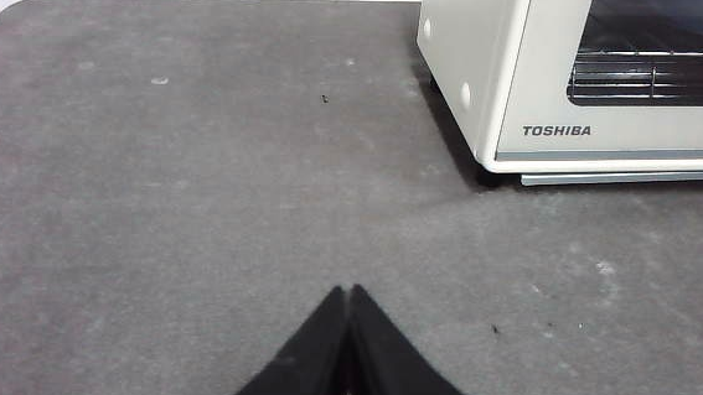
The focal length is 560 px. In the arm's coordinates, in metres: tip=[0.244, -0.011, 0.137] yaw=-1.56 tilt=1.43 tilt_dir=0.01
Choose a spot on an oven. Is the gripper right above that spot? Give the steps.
Oven: at (489, 16)
Going straight down, the gripper lands: below the image
Error right in the image ≈ 0.079 m
Error up in the image ≈ 0.229 m
Image right, in the arm's axes = (cos(yaw), sin(yaw)) = (cos(-1.56), sin(-1.56)) = (0.011, -1.000)
Image up, in the arm's axes = (-sin(yaw), cos(yaw)) = (1.000, 0.011)
Move = error right × image right + error up × image up = 0.079 × (0.011, -1.000) + 0.229 × (1.000, 0.011) = (0.230, -0.076) m
Target = tip + move = (0.244, -0.011) + (0.230, -0.076) = (0.474, -0.087) m
Distance to move = √(0.230² + (-0.076)²) = 0.242 m
Lined up (within 0.02 m)? 0.242 ≥ 0.02, so no
